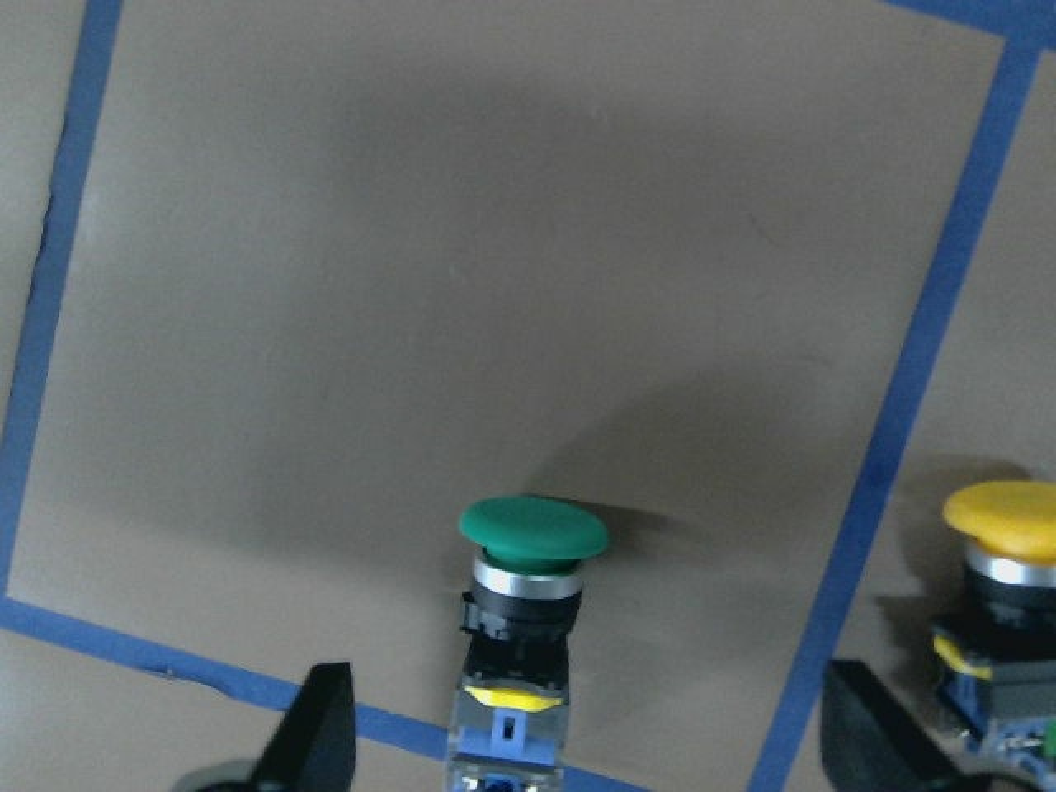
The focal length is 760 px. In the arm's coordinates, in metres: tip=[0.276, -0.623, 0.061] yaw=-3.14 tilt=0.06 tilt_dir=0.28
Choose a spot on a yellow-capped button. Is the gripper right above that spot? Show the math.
Yellow-capped button: at (1010, 515)
Going straight down, the gripper lands at: (588, 596)
Gap right in the picture ≈ 0.105 m
Gap up in the picture ≈ 0.024 m
Picture right, in the arm's axes = (cos(yaw), sin(yaw)) = (cos(-3.14), sin(-3.14)) = (-1.000, -0.002)
Picture up, in the arm's axes = (-sin(yaw), cos(yaw)) = (0.002, -1.000)
Move = gap right × picture right + gap up × picture up = 0.105 × (-1.000, -0.002) + 0.024 × (0.002, -1.000) = (-0.105, -0.024) m
Target = tip + move = (0.276, -0.623) + (-0.105, -0.024) = (0.171, -0.647) m
Distance to move = √((-0.105)² + (-0.024)²) = 0.108 m
Lined up (within 0.02 m)? 0.108 ≥ 0.02, so no
